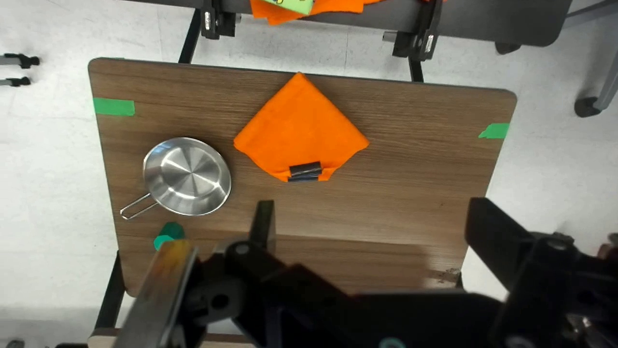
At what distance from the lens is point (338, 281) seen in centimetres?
67.9

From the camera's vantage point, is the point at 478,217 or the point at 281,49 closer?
the point at 478,217

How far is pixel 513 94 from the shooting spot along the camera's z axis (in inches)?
20.69

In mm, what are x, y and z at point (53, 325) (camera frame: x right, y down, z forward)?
(-1254, 731, 1733)

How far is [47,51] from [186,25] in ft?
1.572

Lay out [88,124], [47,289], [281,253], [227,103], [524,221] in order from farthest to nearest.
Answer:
[47,289] > [524,221] > [88,124] > [281,253] > [227,103]

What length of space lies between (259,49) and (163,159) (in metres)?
0.703

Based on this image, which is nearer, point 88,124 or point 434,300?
point 434,300

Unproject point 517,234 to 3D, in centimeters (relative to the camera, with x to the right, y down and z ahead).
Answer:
(7.5, 2.1, 12.8)

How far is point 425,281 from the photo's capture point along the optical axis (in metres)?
0.680

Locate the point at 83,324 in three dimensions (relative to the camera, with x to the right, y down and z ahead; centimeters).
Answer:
(-110.4, 72.5, 173.0)

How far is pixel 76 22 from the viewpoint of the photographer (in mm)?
1136

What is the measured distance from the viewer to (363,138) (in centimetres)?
52.1

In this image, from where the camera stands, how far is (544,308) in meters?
0.081

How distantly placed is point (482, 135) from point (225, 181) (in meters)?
0.414

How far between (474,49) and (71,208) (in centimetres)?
162.6

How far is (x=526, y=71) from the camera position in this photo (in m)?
1.188

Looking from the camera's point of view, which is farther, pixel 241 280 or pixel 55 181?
pixel 55 181

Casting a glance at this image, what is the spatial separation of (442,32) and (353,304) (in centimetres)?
47.3

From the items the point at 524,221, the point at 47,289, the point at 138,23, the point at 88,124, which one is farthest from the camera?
the point at 47,289

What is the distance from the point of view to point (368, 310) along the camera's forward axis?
0.079 m

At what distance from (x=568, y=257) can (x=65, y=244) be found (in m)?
1.826

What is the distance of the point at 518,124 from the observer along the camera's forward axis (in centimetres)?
126.8
